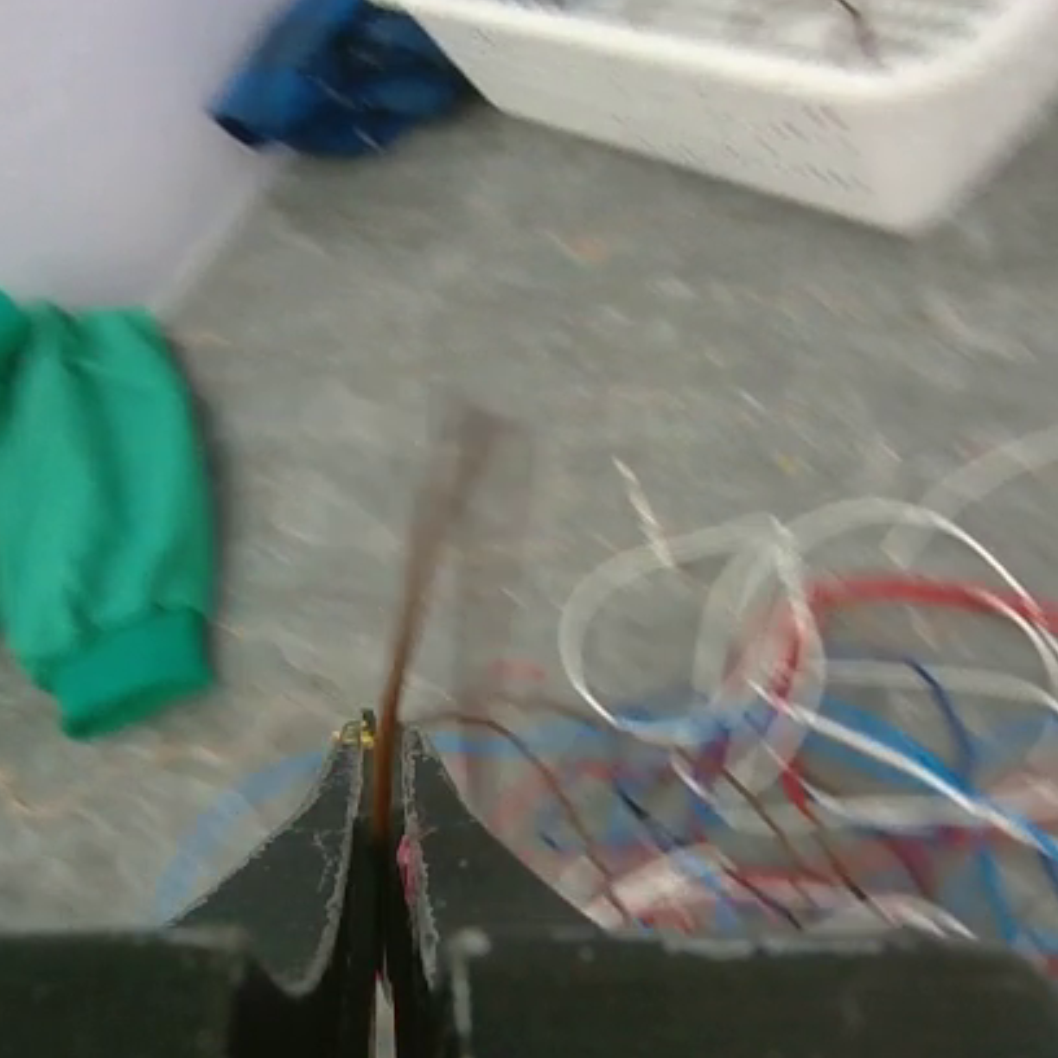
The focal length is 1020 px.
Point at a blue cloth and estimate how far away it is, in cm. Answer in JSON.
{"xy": [343, 73], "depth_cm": 57.7}
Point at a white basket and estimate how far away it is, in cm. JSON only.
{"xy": [763, 86], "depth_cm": 34.8}
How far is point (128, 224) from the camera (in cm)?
67.8
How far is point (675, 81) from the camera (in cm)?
40.1
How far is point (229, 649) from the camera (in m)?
0.47
